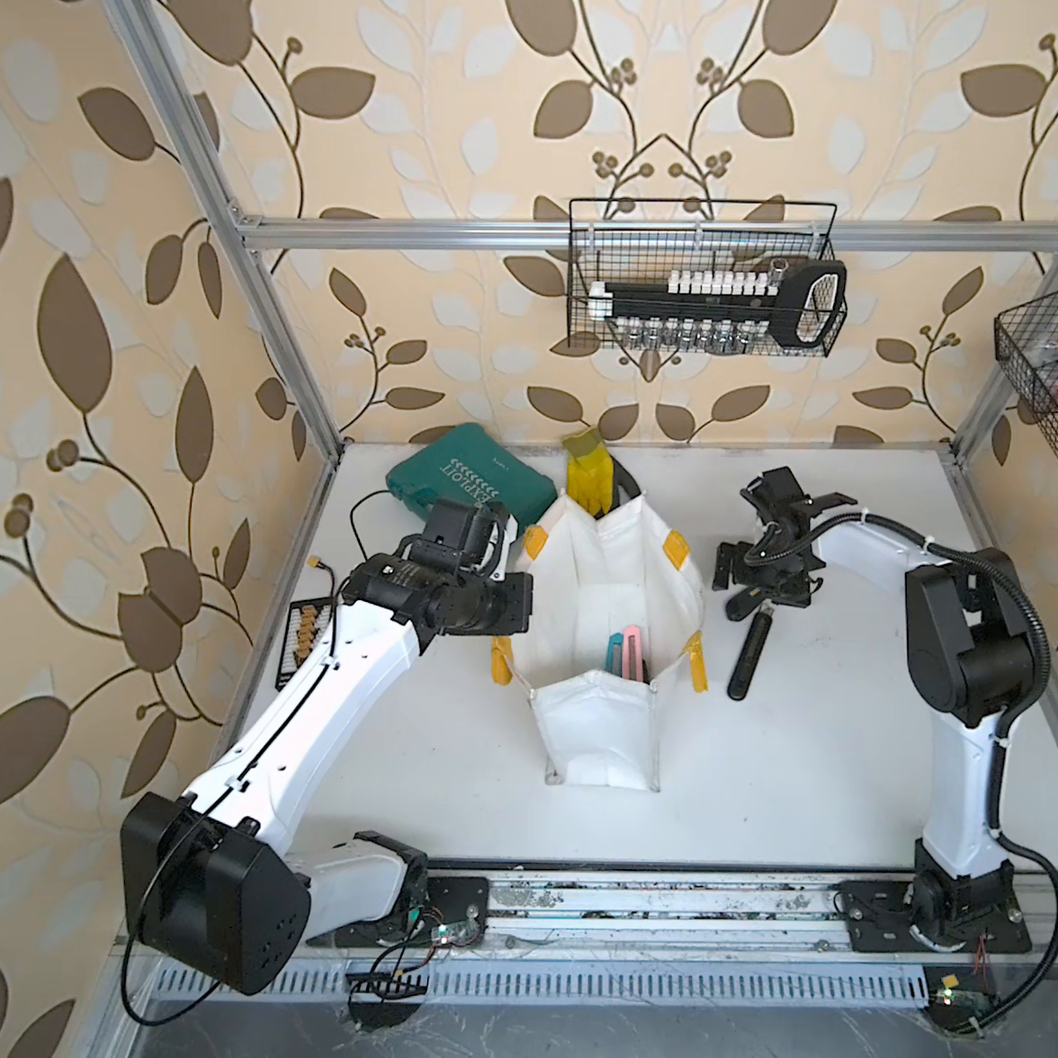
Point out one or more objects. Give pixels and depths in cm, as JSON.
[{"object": "black socket set holder", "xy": [728, 309], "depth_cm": 86.0}]
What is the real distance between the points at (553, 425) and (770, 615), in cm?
52.1
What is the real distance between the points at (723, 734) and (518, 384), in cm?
66.8
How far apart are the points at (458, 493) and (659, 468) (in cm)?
36.1
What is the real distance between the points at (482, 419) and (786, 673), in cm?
68.6
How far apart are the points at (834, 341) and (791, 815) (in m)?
0.613
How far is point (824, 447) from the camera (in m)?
1.253
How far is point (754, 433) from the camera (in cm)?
124.5
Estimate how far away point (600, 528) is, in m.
0.847
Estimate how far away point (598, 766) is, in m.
0.841
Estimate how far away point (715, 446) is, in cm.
123.2
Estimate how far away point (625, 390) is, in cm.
116.4
